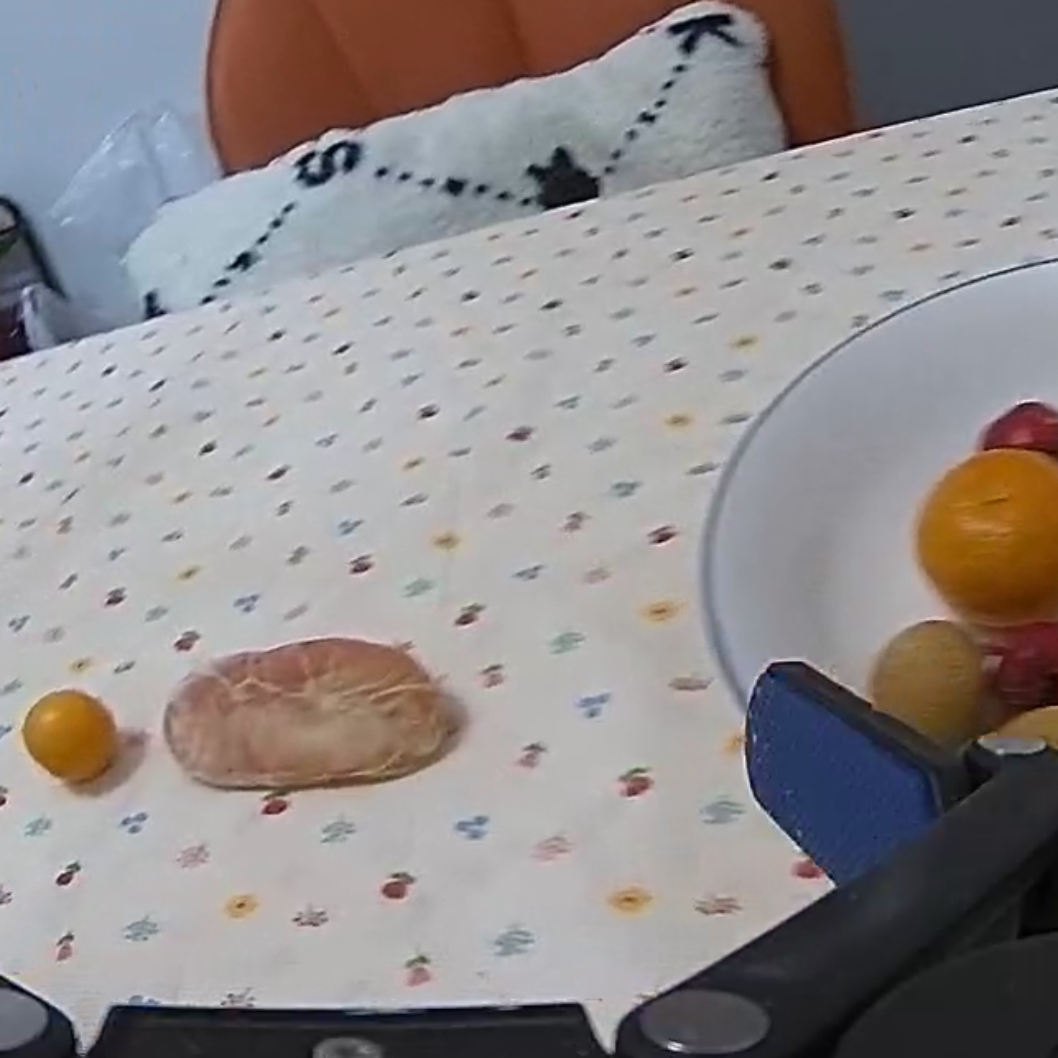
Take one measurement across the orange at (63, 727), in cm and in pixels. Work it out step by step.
True span ≈ 2.7 cm
Opposite edges: (37, 701), (109, 773)
Span in the image = √((109 − 37)² + (773 − 701)²) = 102 px
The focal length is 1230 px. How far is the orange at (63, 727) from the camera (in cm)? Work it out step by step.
Depth = focal length × true span ÷ span in the image = 1230 × 2.7 ÷ 102 = 32.6 cm
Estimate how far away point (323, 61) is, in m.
0.92
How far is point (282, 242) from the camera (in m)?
0.83
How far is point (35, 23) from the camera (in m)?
1.95
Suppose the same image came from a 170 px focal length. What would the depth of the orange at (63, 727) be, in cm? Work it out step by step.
Depth = focal length × true span ÷ span in the image = 170 × 2.7 ÷ 102 = 4.5 cm
